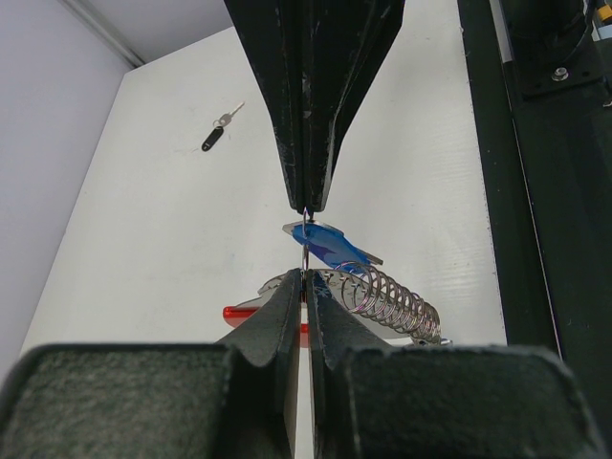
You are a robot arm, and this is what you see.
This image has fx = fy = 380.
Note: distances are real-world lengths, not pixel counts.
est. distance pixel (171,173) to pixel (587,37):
56.7 cm
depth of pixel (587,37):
37.6 cm
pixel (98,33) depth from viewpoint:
79.6 cm
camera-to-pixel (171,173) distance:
61.2 cm
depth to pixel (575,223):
31.9 cm
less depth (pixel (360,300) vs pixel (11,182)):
pixel (360,300)
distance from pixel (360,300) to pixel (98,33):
90.9 cm
